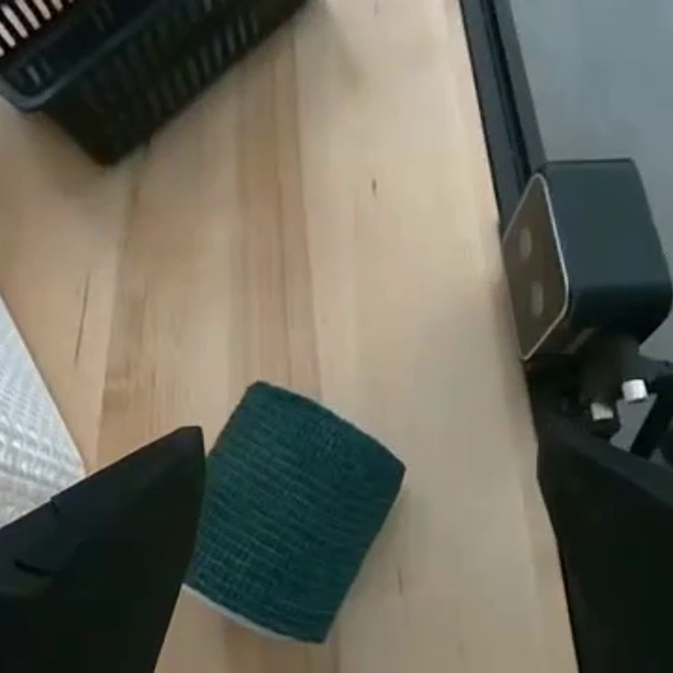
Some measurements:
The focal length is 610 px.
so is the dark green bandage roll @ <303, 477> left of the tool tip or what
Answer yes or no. Yes.
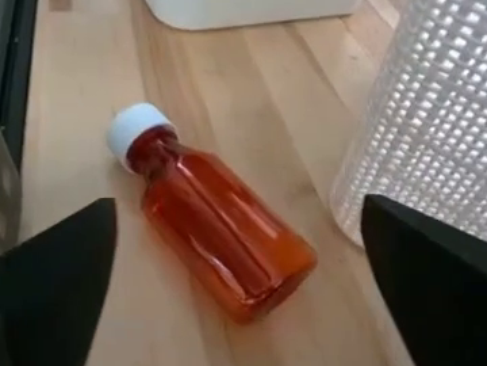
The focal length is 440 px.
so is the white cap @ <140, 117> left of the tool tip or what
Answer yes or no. Yes.
